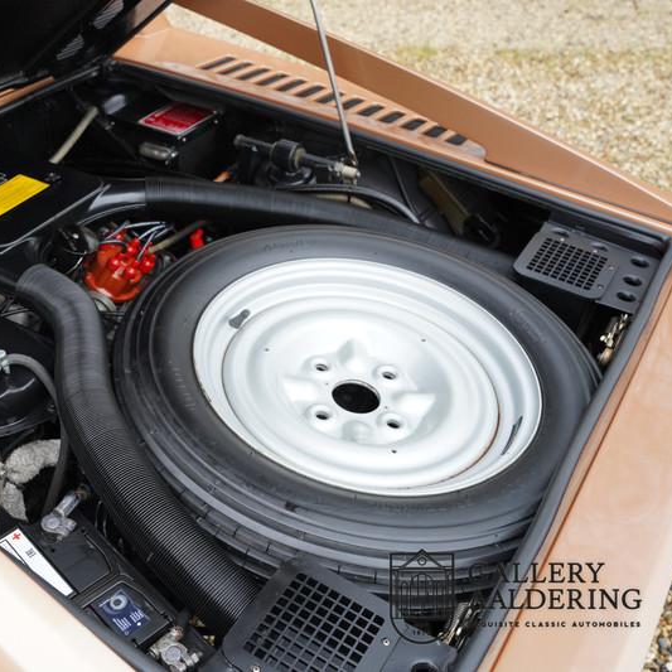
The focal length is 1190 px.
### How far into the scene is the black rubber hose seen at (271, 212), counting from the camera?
6.0 feet

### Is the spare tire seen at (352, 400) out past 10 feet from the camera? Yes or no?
no

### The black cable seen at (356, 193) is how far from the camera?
6.2 feet

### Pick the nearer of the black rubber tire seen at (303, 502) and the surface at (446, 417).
the black rubber tire seen at (303, 502)

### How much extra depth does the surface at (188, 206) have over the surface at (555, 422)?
1.2 feet

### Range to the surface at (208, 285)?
5.3 feet

